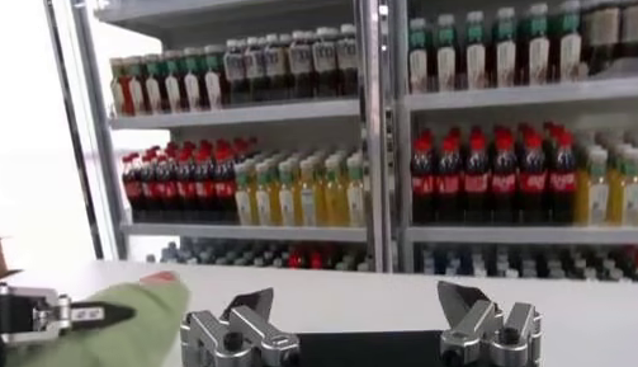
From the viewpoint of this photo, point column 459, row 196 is 43.9 inches away.
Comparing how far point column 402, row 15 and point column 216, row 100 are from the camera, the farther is point column 216, row 100.
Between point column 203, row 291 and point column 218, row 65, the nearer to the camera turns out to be point column 203, row 291.
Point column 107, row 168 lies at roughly 89.7 inches from the camera.
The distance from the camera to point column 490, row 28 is 42.3 inches.
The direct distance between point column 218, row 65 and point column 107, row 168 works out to 50.6 inches.
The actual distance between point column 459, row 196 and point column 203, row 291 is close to 28.2 inches.
